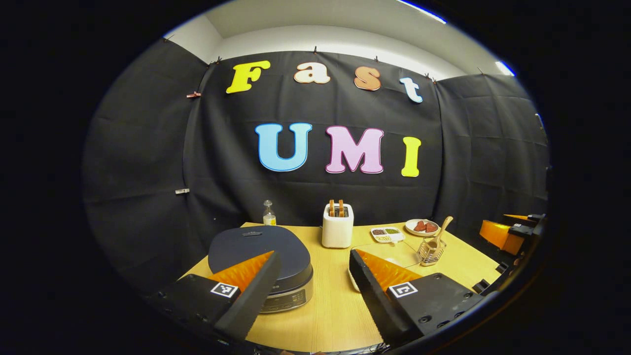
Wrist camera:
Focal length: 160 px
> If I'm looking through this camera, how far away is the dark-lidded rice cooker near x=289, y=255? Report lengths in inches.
Around 11.8 in
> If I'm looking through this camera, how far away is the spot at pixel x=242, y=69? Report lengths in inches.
Around 31.0 in
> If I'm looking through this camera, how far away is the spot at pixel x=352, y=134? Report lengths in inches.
Around 34.5 in
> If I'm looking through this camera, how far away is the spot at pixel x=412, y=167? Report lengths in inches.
Around 34.8 in
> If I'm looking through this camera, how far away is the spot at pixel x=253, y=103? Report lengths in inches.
Around 33.0 in
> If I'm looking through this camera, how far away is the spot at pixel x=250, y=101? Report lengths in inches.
Around 32.9 in
